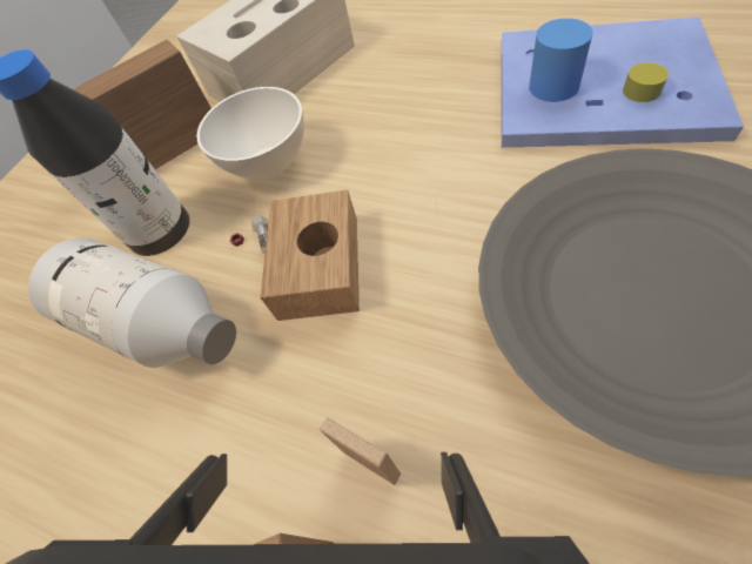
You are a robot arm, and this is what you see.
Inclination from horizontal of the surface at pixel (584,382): 25°
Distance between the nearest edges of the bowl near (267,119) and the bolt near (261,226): 36 mm
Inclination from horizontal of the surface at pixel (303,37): 90°
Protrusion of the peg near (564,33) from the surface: 47 mm
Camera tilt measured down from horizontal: 57°
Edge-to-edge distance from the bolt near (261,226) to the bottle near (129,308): 54 mm
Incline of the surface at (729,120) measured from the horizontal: 1°
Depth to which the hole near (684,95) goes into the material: 7 mm
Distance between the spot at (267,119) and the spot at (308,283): 202 mm
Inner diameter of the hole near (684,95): 11 mm
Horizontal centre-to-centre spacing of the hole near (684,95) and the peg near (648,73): 31 mm
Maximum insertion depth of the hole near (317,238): 31 mm
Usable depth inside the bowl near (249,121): 45 mm
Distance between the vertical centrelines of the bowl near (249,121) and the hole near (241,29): 111 mm
